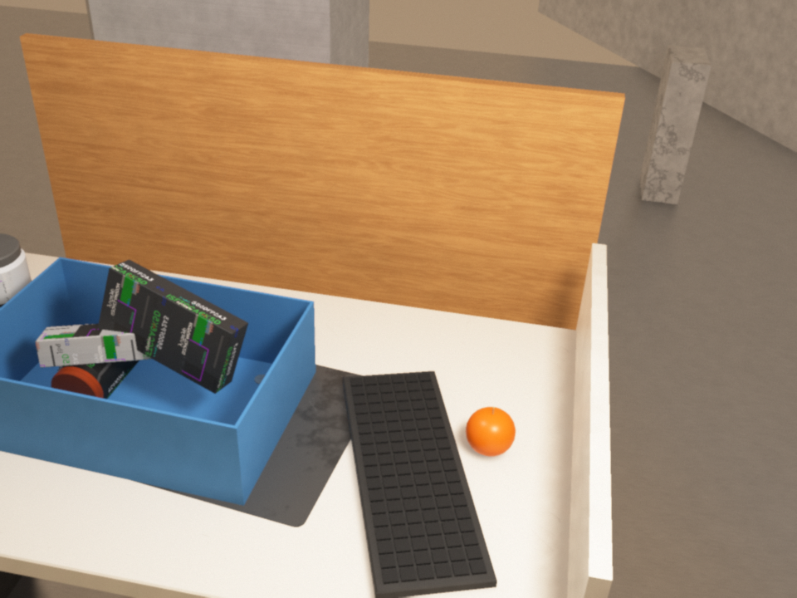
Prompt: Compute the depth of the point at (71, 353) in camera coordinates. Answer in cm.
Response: 105.8

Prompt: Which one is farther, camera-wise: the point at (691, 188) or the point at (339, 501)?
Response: point at (691, 188)

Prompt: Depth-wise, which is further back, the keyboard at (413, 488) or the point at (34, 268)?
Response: point at (34, 268)

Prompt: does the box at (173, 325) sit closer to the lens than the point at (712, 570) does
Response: yes

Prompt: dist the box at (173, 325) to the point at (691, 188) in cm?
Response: 316.6

